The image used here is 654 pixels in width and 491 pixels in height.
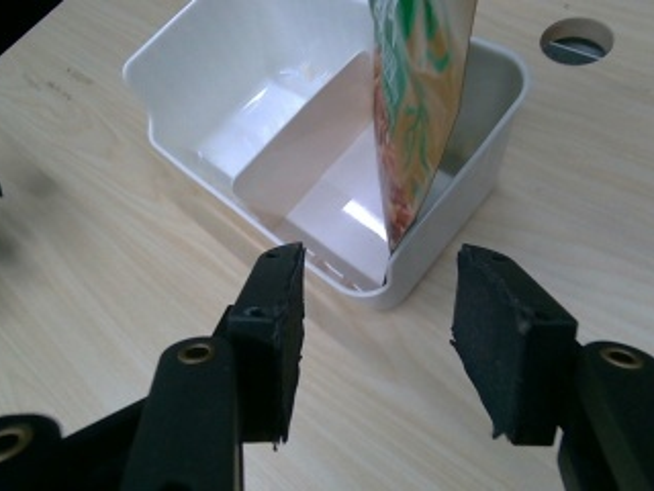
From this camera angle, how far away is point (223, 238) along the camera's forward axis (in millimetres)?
331

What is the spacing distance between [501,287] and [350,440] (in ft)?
0.65

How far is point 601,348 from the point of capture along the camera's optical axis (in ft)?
0.22

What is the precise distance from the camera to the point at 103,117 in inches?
16.87

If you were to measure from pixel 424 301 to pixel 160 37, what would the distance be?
24.9cm

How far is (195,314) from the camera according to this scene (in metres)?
0.31

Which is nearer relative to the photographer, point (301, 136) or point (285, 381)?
point (285, 381)

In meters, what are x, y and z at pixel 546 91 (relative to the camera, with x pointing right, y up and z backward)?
(0.157, 0.111, -0.313)

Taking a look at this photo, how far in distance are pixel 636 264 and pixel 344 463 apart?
20.0 cm

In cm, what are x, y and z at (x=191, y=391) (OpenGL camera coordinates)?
(-1.8, -2.0, -6.1)

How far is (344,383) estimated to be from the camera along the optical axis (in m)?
0.26

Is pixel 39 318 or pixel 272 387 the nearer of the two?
pixel 272 387

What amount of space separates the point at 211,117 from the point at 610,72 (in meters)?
0.30

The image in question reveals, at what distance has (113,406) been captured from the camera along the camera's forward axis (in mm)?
297

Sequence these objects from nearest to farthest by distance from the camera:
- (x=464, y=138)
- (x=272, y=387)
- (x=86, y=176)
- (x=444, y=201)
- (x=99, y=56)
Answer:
(x=272, y=387), (x=444, y=201), (x=464, y=138), (x=86, y=176), (x=99, y=56)

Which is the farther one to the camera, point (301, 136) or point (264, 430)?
point (301, 136)

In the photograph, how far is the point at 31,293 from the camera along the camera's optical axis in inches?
14.10

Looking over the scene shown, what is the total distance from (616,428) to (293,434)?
0.755 ft

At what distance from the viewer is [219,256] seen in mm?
325

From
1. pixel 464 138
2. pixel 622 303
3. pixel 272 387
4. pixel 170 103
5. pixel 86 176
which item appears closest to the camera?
pixel 272 387

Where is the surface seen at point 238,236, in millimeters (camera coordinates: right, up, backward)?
(-65, 7, -328)

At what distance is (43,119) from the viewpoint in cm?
45.2

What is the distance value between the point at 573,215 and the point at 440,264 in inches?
3.40
